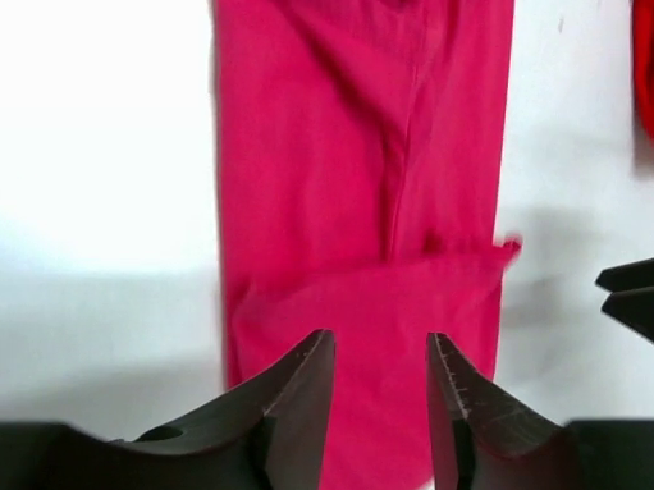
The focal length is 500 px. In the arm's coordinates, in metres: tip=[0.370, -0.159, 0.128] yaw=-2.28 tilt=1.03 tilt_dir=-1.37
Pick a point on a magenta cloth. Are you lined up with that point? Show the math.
Magenta cloth: pixel (364, 82)
Going straight down, the gripper lands at: (204, 298)
Error right in the picture ~ 0.088 m
Error up in the picture ~ 0.108 m
Picture right, in the arm's axes = (cos(yaw), sin(yaw)) = (cos(-2.28), sin(-2.28)) = (-0.651, -0.759)
Picture up, in the arm's axes = (-sin(yaw), cos(yaw)) = (0.759, -0.651)
Move = error right * picture right + error up * picture up = 0.088 * (-0.651, -0.759) + 0.108 * (0.759, -0.651) = (0.025, -0.137) m
New position = tip + move = (0.370, -0.159) + (0.025, -0.137) = (0.395, -0.296) m
Distance to move = sqrt(0.025**2 + (-0.137)**2) = 0.139 m
Lined up (within 0.02 m)? 0.139 >= 0.02, so no
